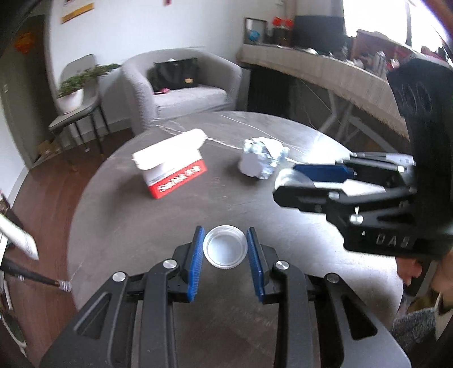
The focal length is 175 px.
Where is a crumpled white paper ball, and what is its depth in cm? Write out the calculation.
Pixel: (262, 161)
Opposite edges: (242, 152), (281, 163)
Size in the image = √((281 - 242)² + (163 - 152)²) = 41 px
Physical size ≈ 4.9 cm
Distance = focal length × physical size / size in the image = 175 × 4.9 / 41 = 20.9 cm
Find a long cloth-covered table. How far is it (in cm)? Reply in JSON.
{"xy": [340, 74], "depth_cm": 56.6}
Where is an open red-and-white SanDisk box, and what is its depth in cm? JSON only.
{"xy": [173, 169], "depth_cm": 19.9}
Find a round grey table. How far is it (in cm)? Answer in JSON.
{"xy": [141, 226], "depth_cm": 16.3}
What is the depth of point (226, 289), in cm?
12.7
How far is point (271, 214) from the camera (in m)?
0.181
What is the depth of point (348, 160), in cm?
12.9
